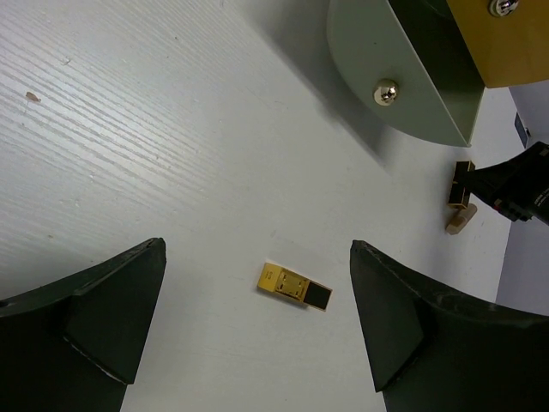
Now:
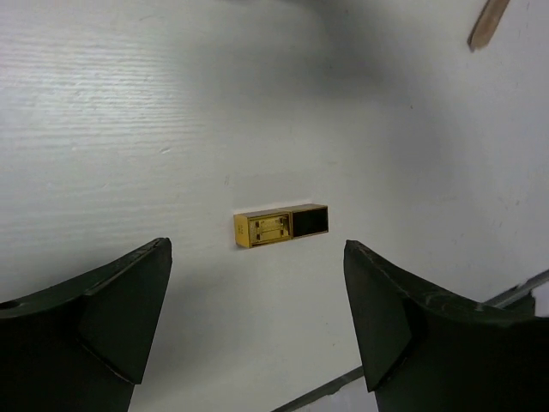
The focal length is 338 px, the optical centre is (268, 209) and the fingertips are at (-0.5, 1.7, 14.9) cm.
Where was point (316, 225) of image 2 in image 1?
[319, 301]
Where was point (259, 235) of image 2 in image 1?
[282, 286]
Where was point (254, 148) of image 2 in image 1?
[299, 221]
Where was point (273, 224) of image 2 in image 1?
[294, 282]
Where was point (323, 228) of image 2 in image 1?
[324, 307]
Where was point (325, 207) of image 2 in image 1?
[330, 290]
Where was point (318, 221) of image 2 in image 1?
[322, 299]
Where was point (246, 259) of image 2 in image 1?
[258, 304]
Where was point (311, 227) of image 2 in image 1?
[316, 301]
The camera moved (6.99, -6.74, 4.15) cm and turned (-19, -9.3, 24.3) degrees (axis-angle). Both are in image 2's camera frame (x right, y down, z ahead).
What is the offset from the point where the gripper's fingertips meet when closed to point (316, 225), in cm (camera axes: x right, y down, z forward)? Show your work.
Match in image 1: (319, 301)
Lens distortion: small
Without the rotation = (319, 301) rotated by (19, 9.3, -24.3) degrees = (385, 150)
Parallax in y = 150 - 225 = -75 px
Pixels from centre = 150 - 209 = -59 px
Depth = (focal length · move down - pixels from centre · move ahead) / parallax = (338 · (-6.74) - (-59) · 4.15) / (-75) = (-2278.12 - (-244.85)) / (-75) = -2033.27 / (-75) = 27.1 cm
Right of the camera = (x - centre x) · depth / focal length = (316 - 268) · 27.1 / 338 = 3.8 cm
Down from the camera = (y - centre y) · depth / focal length = (225 - 209) · 27.1 / 338 = 1.3 cm
Offset = (right, down, depth) - fingertips = (3.8, 1.3, 27.1) - (-0.5, 1.7, 14.9) = (4.3, -0.4, 12.2) cm
Between the fingers? no
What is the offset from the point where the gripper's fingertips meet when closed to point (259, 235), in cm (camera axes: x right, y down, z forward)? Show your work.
Match in image 1: (282, 286)
Lens distortion: small
Without the rotation = (282, 286) rotated by (19, 9.3, -24.3) degrees = (343, 152)
Parallax in x = 343 - 259 = 84 px
Pixels from centre = 343 - 268 = 75 px
Depth = (focal length · move right - pixels from centre · move ahead) / parallax = (338 · 6.99 - 75 · 4.15) / 84 = (2362.62 - 311.25) / 84 = 2051.37 / 84 = 24.4 cm
Right of the camera = (x - centre x) · depth / focal length = (259 - 268) · 24.4 / 338 = -0.6 cm
Down from the camera = (y - centre y) · depth / focal length = (235 - 209) · 24.4 / 338 = 1.9 cm
Offset = (right, down, depth) - fingertips = (-0.6, 1.9, 24.4) - (-0.5, 1.7, 14.9) = (-0.1, 0.2, 9.5) cm
Between the fingers? no
